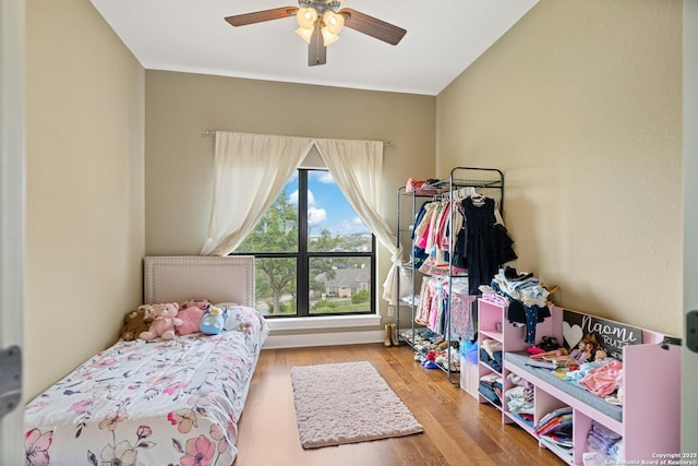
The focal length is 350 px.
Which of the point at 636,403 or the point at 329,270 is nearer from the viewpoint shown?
the point at 636,403

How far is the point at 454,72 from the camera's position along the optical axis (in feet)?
11.7

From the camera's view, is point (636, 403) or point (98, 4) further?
point (98, 4)

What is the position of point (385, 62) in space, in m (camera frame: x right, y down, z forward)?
(0.35, -1.64, 3.36)

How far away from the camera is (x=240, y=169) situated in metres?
3.67

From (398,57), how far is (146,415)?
10.8 ft

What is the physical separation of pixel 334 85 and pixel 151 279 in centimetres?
278

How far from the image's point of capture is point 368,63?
11.1 ft

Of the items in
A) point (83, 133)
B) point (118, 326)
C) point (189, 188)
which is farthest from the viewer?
point (189, 188)

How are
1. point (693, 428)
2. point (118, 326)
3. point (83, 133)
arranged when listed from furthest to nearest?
point (118, 326) > point (83, 133) > point (693, 428)

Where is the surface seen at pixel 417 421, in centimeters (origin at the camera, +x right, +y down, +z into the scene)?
(45, 125, 231)

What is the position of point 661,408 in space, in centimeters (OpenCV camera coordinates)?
(137, 77, 153)

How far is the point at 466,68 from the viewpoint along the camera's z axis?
3482mm

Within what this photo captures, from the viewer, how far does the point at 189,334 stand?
2930 mm

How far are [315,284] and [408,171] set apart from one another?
170 centimetres

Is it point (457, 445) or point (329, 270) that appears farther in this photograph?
point (329, 270)

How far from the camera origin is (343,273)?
4.07m

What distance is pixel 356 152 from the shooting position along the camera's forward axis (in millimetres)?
3889

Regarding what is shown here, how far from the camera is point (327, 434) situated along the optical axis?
2150 millimetres

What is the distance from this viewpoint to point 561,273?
234 cm

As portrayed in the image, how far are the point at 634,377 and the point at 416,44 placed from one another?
2800 millimetres

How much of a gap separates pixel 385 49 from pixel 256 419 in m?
3.15

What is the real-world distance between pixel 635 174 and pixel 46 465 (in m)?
3.11
